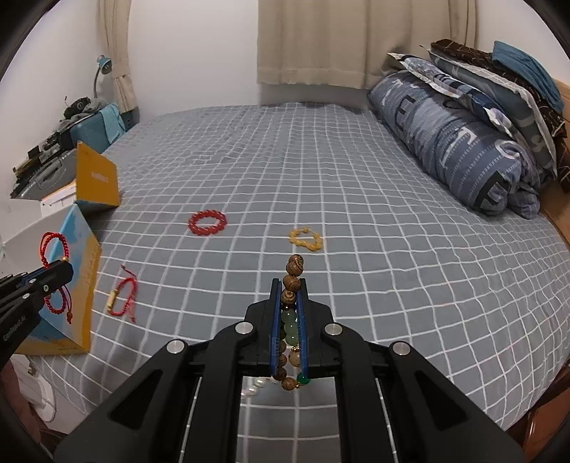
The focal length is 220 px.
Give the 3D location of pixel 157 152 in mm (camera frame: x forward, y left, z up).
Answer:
(739, 545, 324)

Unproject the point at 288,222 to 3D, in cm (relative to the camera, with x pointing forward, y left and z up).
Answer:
(40.3, 0.4, 1.7)

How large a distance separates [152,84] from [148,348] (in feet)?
4.699

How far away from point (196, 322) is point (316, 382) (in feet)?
0.537

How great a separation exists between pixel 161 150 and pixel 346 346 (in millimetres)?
966

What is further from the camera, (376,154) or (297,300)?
(376,154)

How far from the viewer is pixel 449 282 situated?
0.281 metres

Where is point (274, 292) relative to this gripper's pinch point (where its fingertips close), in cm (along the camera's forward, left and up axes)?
(-2.6, 0.9, 0.7)

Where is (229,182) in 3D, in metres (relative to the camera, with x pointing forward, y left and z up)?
(0.532, 0.155, 0.125)

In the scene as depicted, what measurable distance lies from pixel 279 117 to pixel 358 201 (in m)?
0.698

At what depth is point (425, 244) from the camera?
345 millimetres

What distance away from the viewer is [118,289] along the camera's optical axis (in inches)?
10.45

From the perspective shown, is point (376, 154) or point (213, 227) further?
point (376, 154)

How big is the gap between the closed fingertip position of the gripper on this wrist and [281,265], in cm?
19.4

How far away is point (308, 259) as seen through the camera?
0.333 meters

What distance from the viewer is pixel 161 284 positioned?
0.284 m

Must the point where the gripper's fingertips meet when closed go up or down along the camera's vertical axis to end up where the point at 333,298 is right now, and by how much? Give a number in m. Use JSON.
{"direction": "down", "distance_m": 0.054}

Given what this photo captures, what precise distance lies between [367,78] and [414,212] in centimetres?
85.3

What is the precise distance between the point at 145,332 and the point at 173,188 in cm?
39.4

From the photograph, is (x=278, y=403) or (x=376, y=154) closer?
(x=278, y=403)

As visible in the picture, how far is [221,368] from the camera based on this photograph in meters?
0.053

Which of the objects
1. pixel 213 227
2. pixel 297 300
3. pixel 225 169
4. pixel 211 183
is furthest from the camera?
pixel 225 169

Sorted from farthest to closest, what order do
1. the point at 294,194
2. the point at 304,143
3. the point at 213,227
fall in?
the point at 304,143 > the point at 294,194 > the point at 213,227

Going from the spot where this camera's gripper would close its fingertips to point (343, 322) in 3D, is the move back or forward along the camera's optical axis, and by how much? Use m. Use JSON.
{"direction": "forward", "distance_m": 0.124}

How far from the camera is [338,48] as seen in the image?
733 mm

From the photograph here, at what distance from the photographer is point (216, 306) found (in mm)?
267

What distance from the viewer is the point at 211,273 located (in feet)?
1.006
